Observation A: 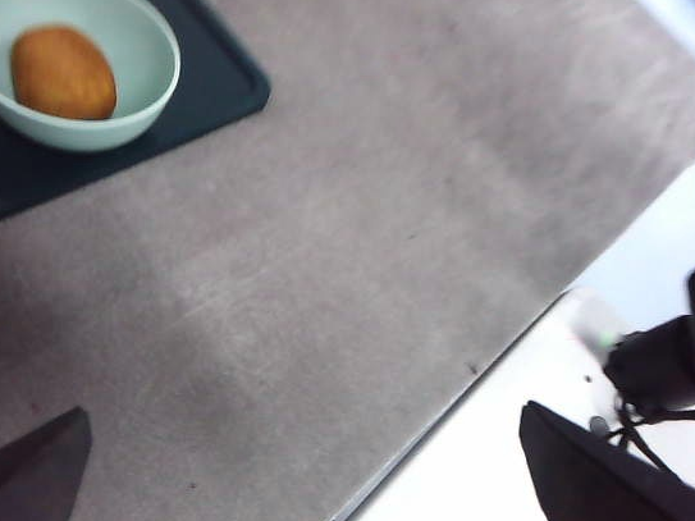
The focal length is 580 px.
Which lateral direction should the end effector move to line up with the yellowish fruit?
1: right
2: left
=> 2
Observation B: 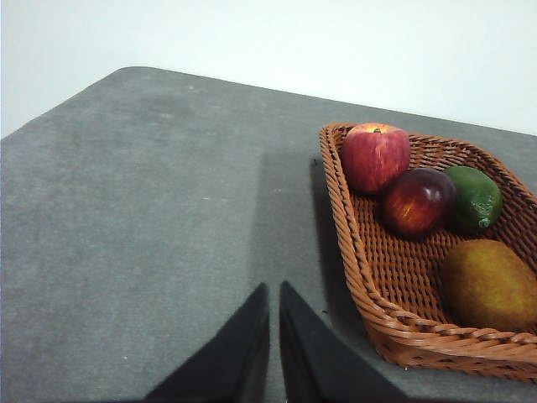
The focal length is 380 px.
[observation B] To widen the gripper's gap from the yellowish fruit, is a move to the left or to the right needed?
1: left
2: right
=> 1
